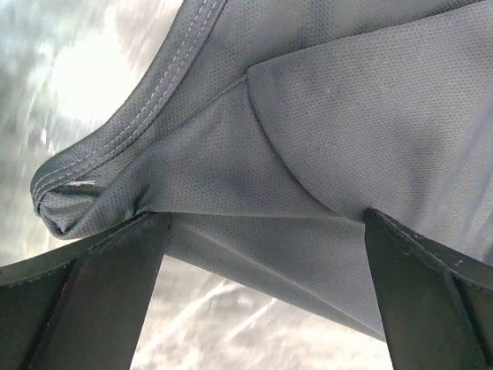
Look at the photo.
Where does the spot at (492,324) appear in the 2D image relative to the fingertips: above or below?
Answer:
below
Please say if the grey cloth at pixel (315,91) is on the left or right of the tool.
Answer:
right
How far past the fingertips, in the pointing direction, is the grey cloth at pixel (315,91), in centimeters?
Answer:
2.7 centimeters
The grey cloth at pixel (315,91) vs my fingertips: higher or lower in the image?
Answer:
higher
